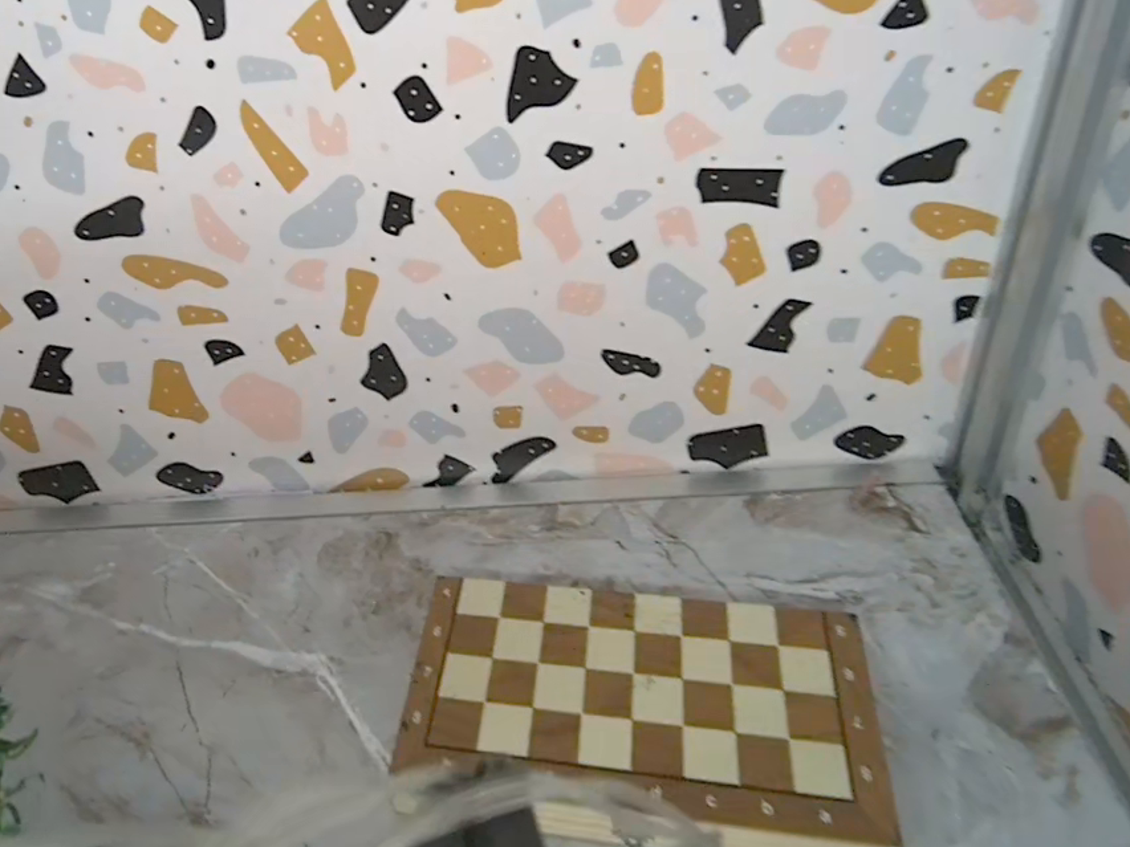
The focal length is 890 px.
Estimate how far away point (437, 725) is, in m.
0.463
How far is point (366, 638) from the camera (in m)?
0.545
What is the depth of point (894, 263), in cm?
56.9
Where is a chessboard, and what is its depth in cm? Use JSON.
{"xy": [692, 699], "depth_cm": 46.2}
